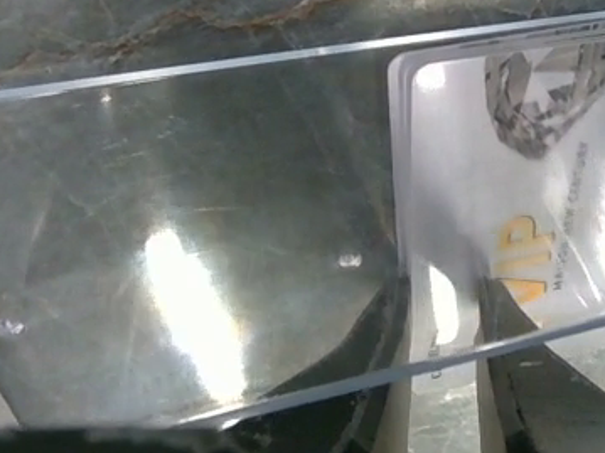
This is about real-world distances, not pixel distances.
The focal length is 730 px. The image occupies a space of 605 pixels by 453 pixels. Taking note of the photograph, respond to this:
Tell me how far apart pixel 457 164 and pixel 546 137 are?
0.056 ft

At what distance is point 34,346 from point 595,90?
11.3 centimetres

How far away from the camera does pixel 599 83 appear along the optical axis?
121 mm

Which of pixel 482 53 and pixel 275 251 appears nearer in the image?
pixel 482 53

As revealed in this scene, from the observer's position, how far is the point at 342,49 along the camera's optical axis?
0.380 feet

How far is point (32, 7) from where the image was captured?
0.106 metres

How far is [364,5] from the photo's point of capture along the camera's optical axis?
0.365 feet

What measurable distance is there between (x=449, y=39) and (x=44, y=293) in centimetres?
8.3

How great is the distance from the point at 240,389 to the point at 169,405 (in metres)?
0.015

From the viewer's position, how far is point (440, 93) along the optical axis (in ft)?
0.394

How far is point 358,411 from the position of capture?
8.5 centimetres

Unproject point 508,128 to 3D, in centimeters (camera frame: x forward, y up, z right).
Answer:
(12.5, 1.7, 3.6)

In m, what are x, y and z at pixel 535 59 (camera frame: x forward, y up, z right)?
(0.117, 0.028, 0.039)

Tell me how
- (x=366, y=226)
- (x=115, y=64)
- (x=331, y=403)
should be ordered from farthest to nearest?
1. (x=366, y=226)
2. (x=115, y=64)
3. (x=331, y=403)

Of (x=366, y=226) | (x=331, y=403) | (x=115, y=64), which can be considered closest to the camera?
(x=331, y=403)

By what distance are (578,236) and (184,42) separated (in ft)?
0.279

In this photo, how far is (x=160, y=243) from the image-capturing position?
0.448 feet

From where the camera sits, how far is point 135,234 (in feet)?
0.441

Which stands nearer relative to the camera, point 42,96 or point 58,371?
point 42,96

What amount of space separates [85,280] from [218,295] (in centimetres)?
2.4

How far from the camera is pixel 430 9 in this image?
11.3 cm

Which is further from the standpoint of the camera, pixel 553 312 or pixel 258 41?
pixel 553 312

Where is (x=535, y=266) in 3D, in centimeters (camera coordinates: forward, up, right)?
(14.6, -0.8, 4.8)
